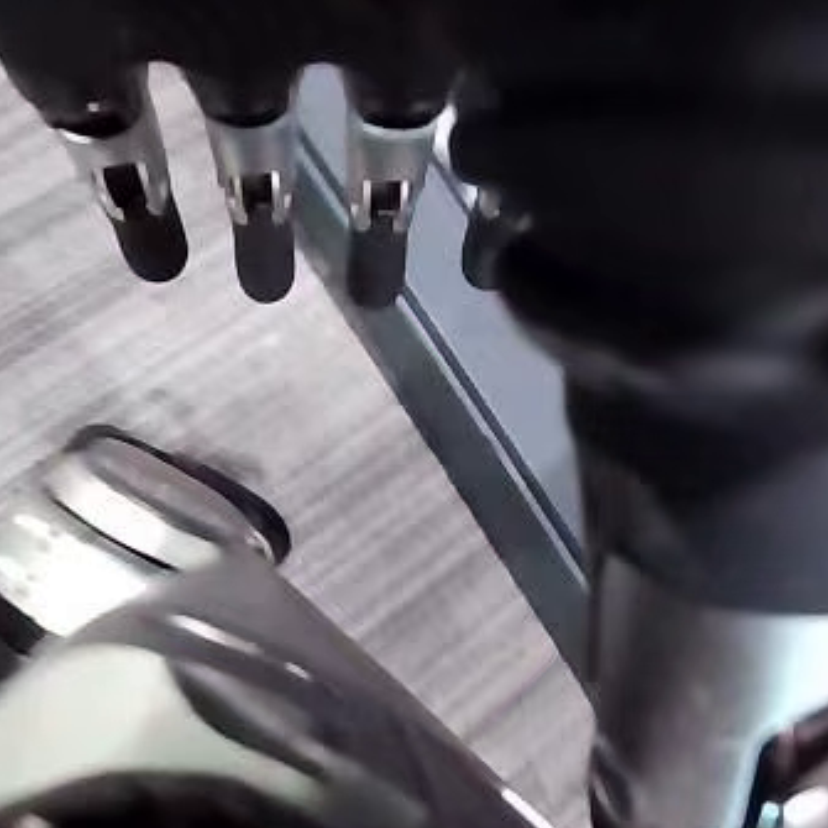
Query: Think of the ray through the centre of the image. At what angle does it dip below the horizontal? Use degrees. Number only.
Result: 71
